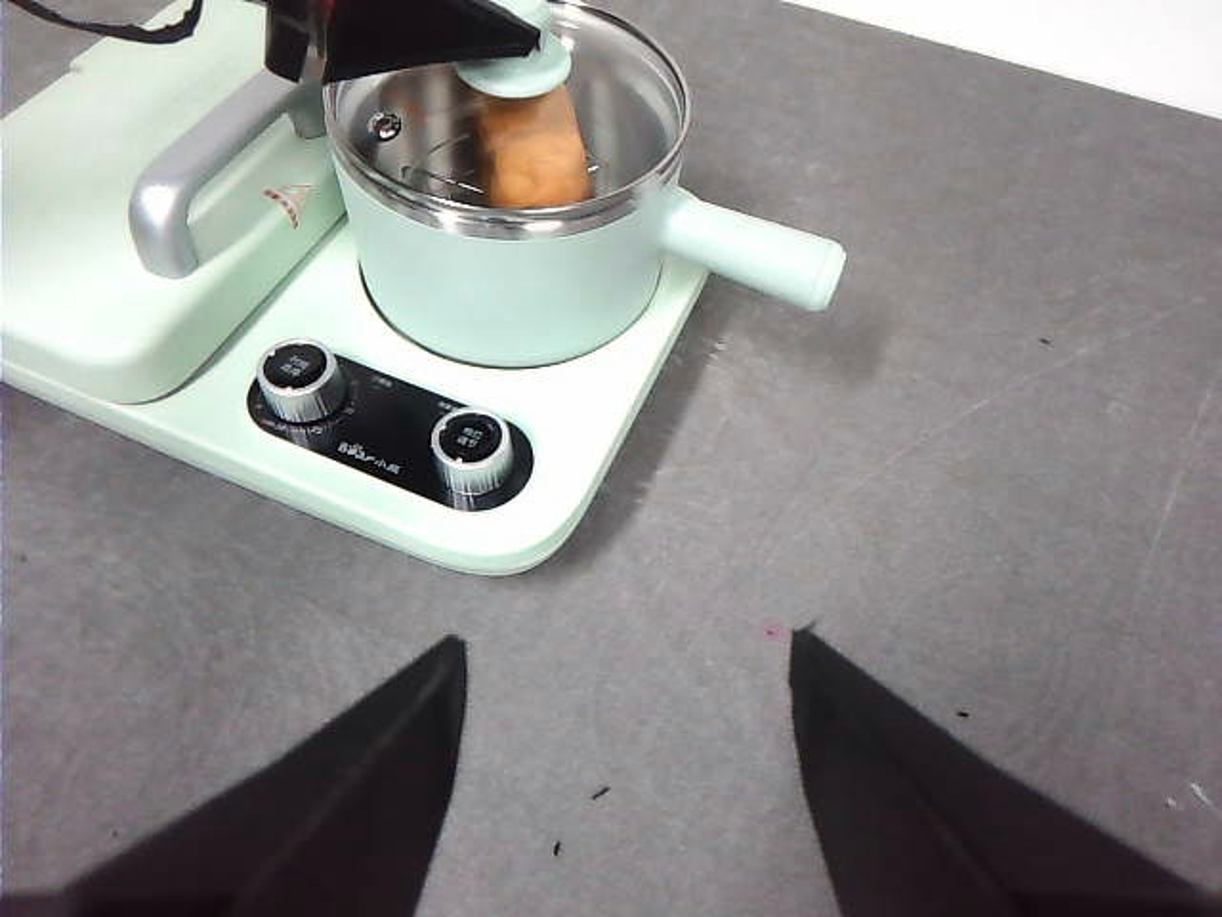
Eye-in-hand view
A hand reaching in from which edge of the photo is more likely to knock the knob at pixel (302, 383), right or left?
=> left
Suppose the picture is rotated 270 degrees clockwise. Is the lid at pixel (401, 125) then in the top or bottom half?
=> bottom
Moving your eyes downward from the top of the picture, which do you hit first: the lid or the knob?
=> the lid
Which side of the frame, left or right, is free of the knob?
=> right
